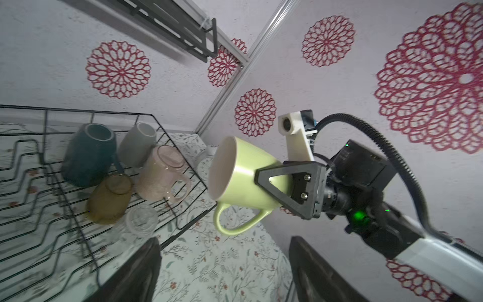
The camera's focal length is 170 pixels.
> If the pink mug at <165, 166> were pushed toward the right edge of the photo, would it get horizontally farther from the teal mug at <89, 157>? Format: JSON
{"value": "yes"}
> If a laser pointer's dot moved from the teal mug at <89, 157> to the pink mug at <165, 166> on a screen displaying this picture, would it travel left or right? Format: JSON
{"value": "right"}
